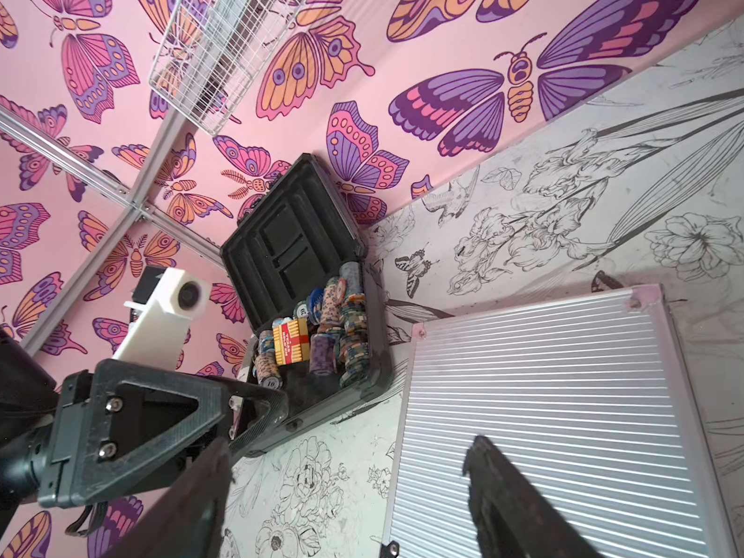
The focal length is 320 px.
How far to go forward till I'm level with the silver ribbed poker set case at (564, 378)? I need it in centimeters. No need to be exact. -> 13 centimeters forward.
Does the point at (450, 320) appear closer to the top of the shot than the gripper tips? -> Yes.
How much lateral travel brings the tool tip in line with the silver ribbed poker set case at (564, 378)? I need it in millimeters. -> Best guess: 170 millimeters to the right.
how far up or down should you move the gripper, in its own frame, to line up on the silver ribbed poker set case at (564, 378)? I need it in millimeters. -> It's 92 millimeters down in the gripper's frame.
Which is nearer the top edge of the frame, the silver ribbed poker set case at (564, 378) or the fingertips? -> The silver ribbed poker set case at (564, 378) is closer to the top edge than the fingertips.
